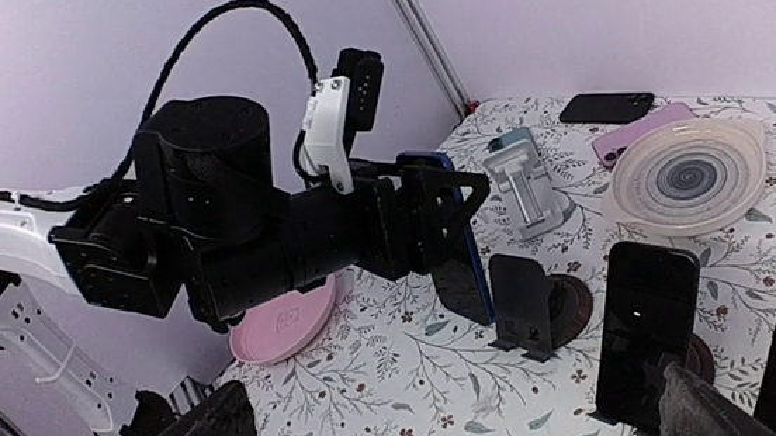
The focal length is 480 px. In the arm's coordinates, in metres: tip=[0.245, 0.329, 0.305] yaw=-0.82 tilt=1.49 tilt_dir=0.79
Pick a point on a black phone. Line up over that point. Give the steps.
Black phone: at (651, 280)
Spot straight below the gripper: below the image
Error right in the image ~ 0.061 m
Error up in the image ~ 0.168 m
Image right, in the arm's axes = (cos(yaw), sin(yaw)) = (cos(-0.82), sin(-0.82)) = (0.682, -0.731)
Image up, in the arm's axes = (-sin(yaw), cos(yaw)) = (0.731, 0.682)
Move = error right * image right + error up * image up = 0.061 * (0.682, -0.731) + 0.168 * (0.731, 0.682) = (0.164, 0.070) m
Goal = tip + move = (0.245, 0.329) + (0.164, 0.070) = (0.409, 0.399) m
Distance to move = sqrt(0.164**2 + 0.070**2) = 0.178 m
Lined up to begin with (within 0.02 m)? 0.178 >= 0.02, so no
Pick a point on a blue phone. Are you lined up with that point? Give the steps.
Blue phone: at (460, 283)
Spot straight below the gripper: below the image
Error right in the image ~ -0.080 m
Error up in the image ~ 0.226 m
Image right, in the arm's axes = (cos(yaw), sin(yaw)) = (cos(-0.82), sin(-0.82)) = (0.682, -0.731)
Image up, in the arm's axes = (-sin(yaw), cos(yaw)) = (0.731, 0.682)
Move = error right * image right + error up * image up = -0.080 * (0.682, -0.731) + 0.226 * (0.731, 0.682) = (0.111, 0.213) m
Goal = tip + move = (0.245, 0.329) + (0.111, 0.213) = (0.356, 0.542) m
Distance to move = sqrt(0.111**2 + 0.213**2) = 0.240 m
Lined up (within 0.02 m)? 0.240 >= 0.02, so no
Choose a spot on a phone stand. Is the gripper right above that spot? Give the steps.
Phone stand: at (541, 308)
Spot straight below the gripper: below the image
Error right in the image ~ -0.035 m
Error up in the image ~ 0.237 m
Image right, in the arm's axes = (cos(yaw), sin(yaw)) = (cos(-0.82), sin(-0.82)) = (0.682, -0.731)
Image up, in the arm's axes = (-sin(yaw), cos(yaw)) = (0.731, 0.682)
Move = error right * image right + error up * image up = -0.035 * (0.682, -0.731) + 0.237 * (0.731, 0.682) = (0.149, 0.187) m
Goal = tip + move = (0.245, 0.329) + (0.149, 0.187) = (0.394, 0.516) m
Distance to move = sqrt(0.149**2 + 0.187**2) = 0.239 m
Lined up (within 0.02 m)? 0.239 >= 0.02, so no
